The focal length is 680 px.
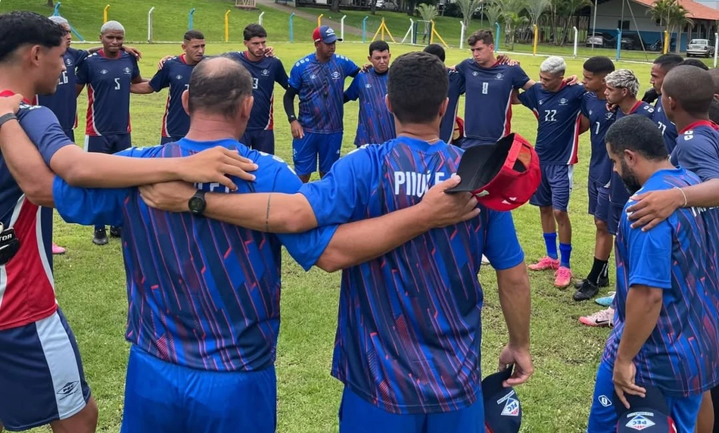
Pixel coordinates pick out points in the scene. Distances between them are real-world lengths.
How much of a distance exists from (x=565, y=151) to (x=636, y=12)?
62.8 meters

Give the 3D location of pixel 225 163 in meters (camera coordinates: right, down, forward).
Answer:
(-0.50, -0.20, 2.54)

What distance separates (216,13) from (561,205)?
5070 cm

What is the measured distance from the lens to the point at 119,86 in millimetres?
9273

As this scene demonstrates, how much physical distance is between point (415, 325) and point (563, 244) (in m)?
5.42

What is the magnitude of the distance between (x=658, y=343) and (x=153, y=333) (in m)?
2.36

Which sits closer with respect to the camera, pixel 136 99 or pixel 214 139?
pixel 214 139

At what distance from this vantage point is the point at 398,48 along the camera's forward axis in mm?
42688

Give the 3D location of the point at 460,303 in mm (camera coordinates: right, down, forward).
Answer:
(423, 366, 2842)

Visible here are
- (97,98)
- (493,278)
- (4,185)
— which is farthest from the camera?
(97,98)

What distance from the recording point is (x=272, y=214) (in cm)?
257

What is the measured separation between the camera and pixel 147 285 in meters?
2.78

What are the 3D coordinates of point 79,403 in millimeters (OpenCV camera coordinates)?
(-1407, 938, 3416)

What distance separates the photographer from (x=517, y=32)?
194 ft

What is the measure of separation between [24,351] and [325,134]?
7589 mm

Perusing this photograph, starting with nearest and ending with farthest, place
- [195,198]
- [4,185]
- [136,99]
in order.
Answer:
[195,198]
[4,185]
[136,99]

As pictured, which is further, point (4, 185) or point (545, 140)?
point (545, 140)

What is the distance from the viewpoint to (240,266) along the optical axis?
2.71m

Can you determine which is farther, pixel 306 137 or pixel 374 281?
pixel 306 137

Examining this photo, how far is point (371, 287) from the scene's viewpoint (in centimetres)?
283

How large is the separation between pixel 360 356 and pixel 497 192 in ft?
3.04

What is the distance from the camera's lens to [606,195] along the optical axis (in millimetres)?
7168

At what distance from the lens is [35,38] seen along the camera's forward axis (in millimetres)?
3211
